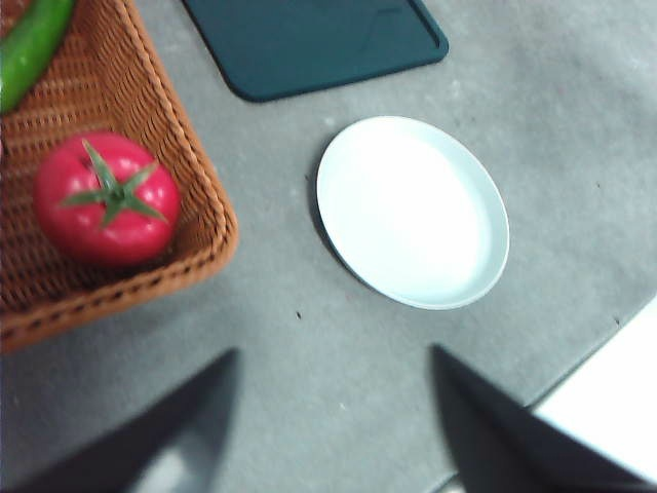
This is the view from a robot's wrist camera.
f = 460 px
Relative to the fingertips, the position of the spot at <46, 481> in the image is lower.
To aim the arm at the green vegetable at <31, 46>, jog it 212 millimeters to the left and 88 millimeters up.
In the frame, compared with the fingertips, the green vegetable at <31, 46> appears higher.
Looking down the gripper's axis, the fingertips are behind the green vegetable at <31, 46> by 246 millimeters.
